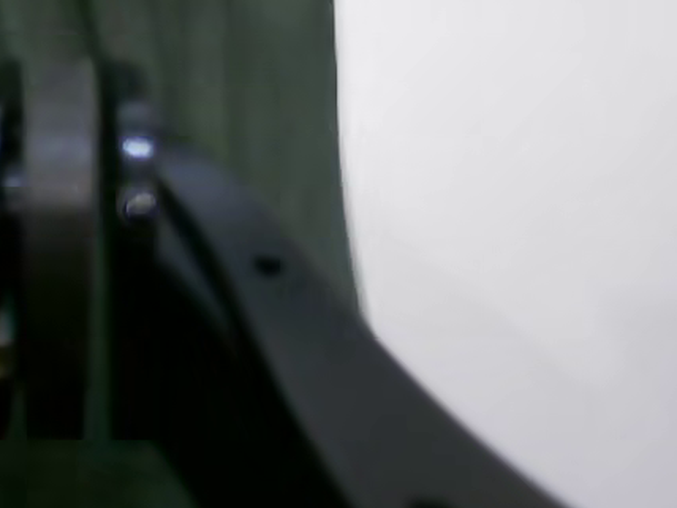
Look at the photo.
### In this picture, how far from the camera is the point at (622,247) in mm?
165 millimeters

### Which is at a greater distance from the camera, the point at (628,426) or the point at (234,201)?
the point at (628,426)

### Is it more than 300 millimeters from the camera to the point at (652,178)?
no

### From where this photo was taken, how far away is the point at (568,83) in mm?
160 millimeters

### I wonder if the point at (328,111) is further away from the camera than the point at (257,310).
yes

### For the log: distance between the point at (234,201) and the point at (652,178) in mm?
94 millimeters

